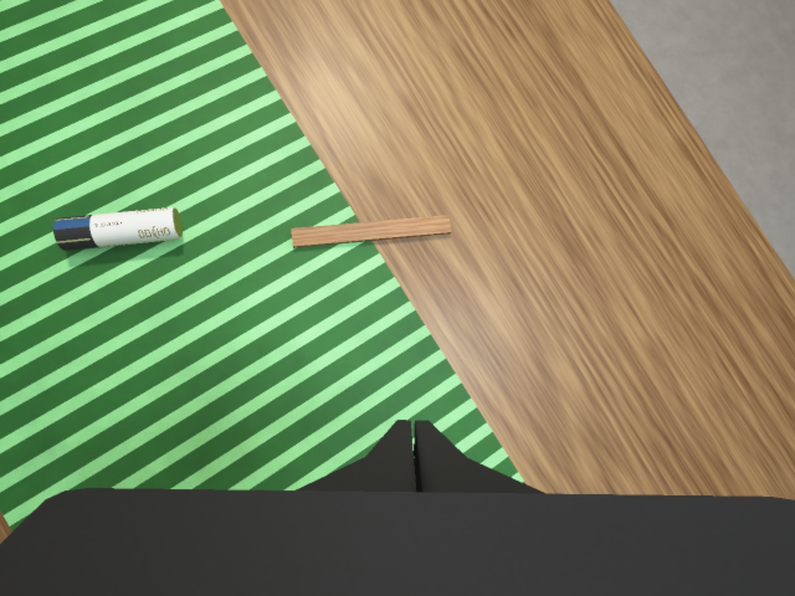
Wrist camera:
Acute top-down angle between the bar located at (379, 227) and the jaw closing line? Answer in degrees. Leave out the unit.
8
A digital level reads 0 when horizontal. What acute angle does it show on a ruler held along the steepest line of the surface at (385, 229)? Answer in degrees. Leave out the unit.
0
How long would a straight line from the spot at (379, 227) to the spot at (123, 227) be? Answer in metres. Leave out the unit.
0.165
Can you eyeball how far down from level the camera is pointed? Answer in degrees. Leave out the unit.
78
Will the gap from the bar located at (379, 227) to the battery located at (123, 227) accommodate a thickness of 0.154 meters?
No.
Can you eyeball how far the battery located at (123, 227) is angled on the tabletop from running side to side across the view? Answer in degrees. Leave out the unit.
9
